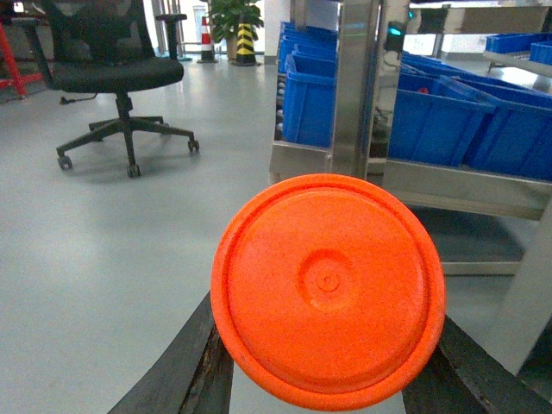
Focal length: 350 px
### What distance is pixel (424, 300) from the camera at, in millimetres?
66

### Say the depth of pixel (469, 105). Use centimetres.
78.0

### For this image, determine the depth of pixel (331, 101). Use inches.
30.8

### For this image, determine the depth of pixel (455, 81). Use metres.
0.979

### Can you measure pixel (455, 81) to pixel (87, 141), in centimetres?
154.2

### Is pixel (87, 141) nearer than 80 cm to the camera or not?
No.

